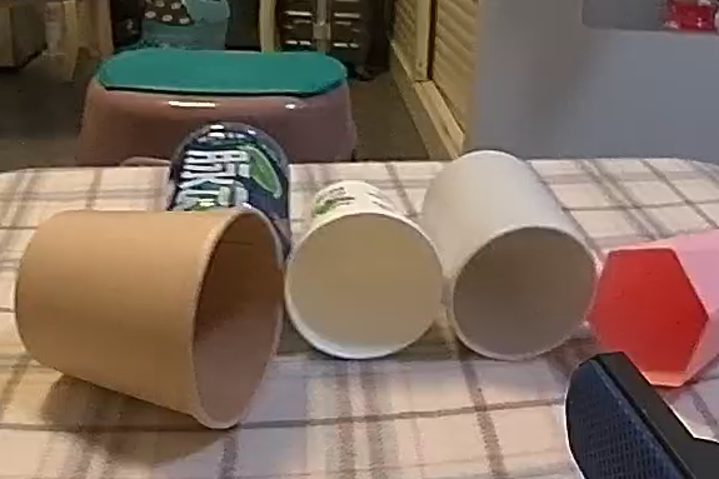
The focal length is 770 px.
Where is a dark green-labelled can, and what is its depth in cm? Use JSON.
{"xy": [226, 173], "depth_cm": 38.1}
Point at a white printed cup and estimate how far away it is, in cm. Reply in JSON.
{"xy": [362, 283], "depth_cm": 33.5}
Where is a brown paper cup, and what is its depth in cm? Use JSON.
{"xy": [143, 314], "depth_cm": 27.1}
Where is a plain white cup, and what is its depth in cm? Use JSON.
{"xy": [512, 264], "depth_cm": 31.9}
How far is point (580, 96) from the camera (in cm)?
134.8
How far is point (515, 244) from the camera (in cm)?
31.5
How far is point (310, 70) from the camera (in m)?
0.951
